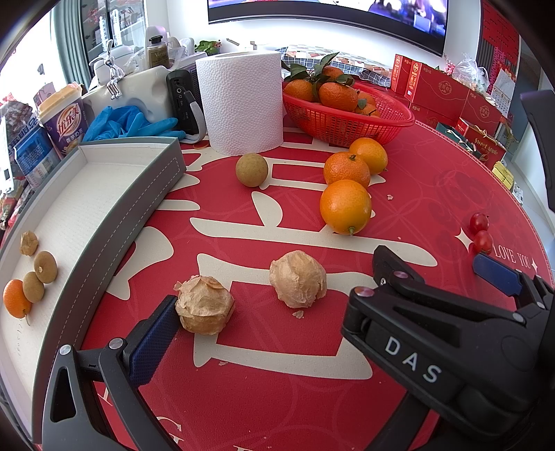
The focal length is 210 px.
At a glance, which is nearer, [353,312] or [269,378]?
[353,312]

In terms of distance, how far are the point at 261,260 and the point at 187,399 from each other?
0.310 feet

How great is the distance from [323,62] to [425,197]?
0.183 meters

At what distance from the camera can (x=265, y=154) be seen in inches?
7.82

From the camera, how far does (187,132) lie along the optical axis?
0.717ft

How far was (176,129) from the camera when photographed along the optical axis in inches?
8.58

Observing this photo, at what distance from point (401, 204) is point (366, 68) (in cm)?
146.9

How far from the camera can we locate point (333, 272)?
12.5 centimetres

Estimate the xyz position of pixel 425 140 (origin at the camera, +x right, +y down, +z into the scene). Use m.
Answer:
(0.243, -0.154, 0.251)

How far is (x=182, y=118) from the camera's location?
205 millimetres

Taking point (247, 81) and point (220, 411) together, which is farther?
point (247, 81)

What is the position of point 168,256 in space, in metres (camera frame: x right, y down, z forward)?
(-0.071, 0.013, 0.132)

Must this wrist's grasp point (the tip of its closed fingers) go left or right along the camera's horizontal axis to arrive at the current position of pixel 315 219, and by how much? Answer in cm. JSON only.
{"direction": "right", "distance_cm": 3.0}

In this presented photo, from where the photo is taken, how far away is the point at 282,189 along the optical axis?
0.168 m

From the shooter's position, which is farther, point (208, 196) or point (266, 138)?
point (266, 138)

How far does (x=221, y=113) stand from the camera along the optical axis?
16.3 centimetres

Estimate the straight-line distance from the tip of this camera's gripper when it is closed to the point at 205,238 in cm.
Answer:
5.8

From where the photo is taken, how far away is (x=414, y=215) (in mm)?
154

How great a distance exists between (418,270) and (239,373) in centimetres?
13.2

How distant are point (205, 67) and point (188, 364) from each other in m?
0.213

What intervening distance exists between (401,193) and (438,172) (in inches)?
3.86

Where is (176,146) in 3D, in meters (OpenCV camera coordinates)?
(-0.080, -0.074, 0.152)

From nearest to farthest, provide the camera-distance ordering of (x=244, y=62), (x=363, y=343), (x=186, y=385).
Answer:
(x=363, y=343), (x=186, y=385), (x=244, y=62)

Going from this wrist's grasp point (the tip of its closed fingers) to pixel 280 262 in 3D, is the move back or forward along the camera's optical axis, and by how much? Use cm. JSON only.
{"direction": "back", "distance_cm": 2.5}

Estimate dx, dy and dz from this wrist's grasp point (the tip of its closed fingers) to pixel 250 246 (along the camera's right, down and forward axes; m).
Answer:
(-0.014, -0.028, 0.006)

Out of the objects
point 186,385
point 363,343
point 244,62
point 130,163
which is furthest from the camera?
point 130,163

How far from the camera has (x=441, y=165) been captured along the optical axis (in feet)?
0.694
